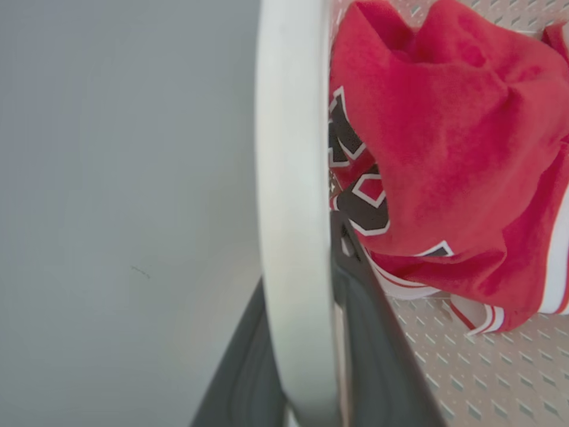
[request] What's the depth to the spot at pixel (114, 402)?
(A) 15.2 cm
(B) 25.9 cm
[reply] B
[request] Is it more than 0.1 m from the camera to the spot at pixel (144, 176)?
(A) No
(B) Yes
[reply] B
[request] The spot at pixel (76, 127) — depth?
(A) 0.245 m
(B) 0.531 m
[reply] A
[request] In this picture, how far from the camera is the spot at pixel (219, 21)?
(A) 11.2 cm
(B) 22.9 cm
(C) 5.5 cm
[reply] B
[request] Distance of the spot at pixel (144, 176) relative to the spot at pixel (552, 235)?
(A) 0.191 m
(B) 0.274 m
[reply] B
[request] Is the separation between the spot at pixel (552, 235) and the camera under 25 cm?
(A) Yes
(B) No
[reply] A
